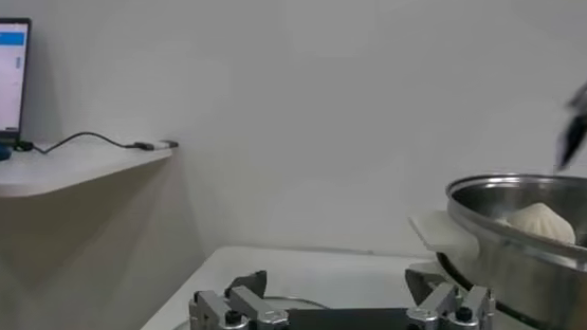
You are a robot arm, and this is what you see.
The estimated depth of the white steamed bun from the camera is 394 mm.
